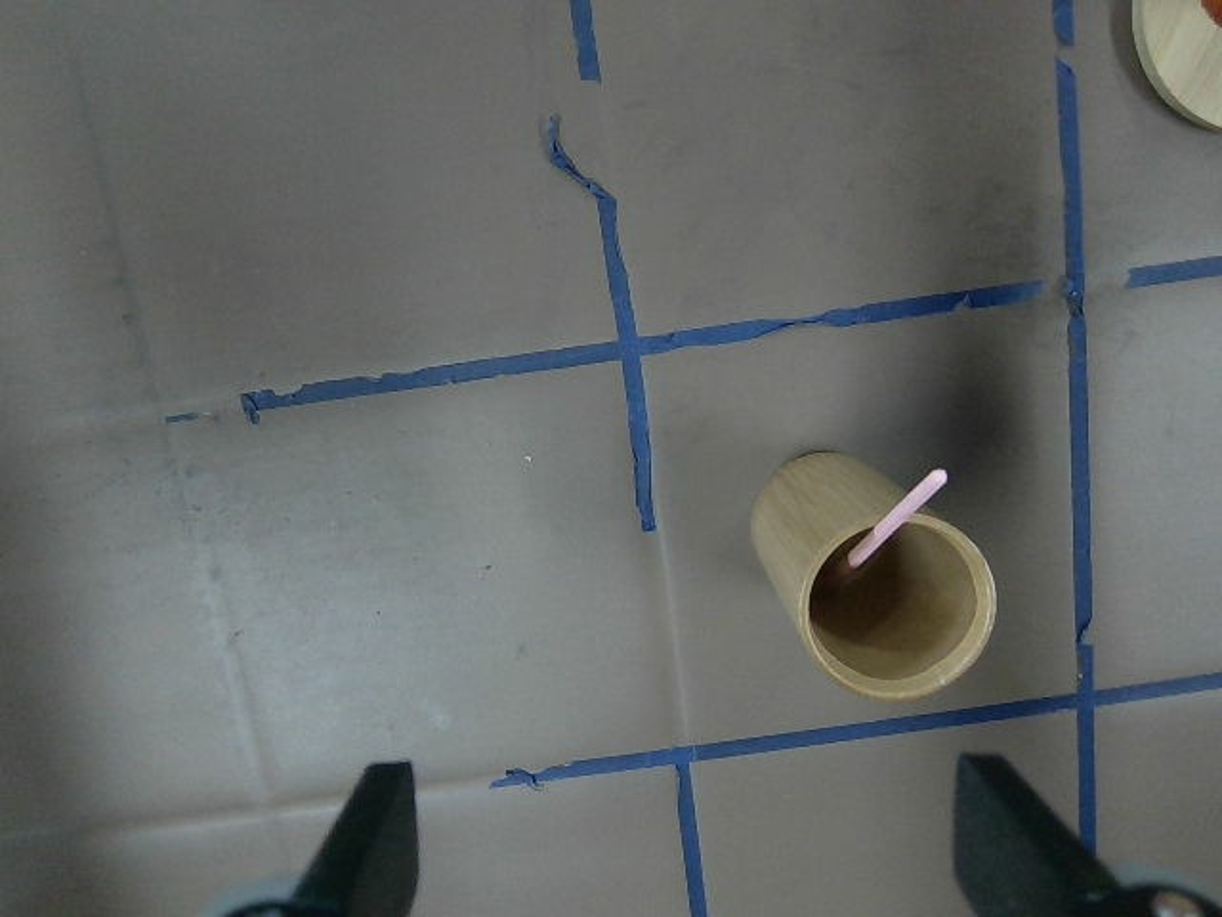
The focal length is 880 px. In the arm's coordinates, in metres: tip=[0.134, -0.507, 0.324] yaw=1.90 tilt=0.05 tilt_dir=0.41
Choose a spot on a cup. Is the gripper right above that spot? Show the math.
Cup: at (898, 625)
Spot straight below the gripper: (636, 480)
Offset right in the picture ≈ 0.122 m
Offset up in the picture ≈ -0.060 m
Picture right, in the arm's axes = (cos(yaw), sin(yaw)) = (cos(1.90), sin(1.90)) = (-0.323, 0.946)
Picture up, in the arm's axes = (-sin(yaw), cos(yaw)) = (-0.946, -0.323)
Move = offset right × picture right + offset up × picture up = 0.122 × (-0.323, 0.946) + (-0.060) × (-0.946, -0.323) = (0.017, 0.135) m
New position = tip + move = (0.134, -0.507) + (0.017, 0.135) = (0.151, -0.372) m
Distance to move = √(0.017² + 0.135²) = 0.136 m
Lined up (within 0.02 m)? 0.136 ≥ 0.02, so no
